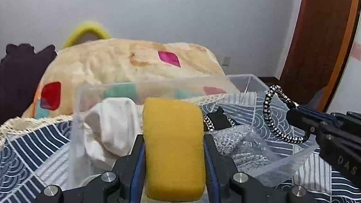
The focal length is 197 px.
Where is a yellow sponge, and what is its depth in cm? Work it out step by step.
Position in the image: (173, 150)
Opposite edges: (145, 151), (203, 148)
Apparent size = sqrt((203 - 145)^2 + (151 - 148)^2) = 58 px
True size ≈ 3.3 cm
Depth = focal length * true size / apparent size = 197 * 3.3 / 58 = 11.2 cm
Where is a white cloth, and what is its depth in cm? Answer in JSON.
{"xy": [111, 131], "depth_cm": 15.9}
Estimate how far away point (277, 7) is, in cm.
180.6
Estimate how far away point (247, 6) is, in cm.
168.2
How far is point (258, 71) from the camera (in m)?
2.177
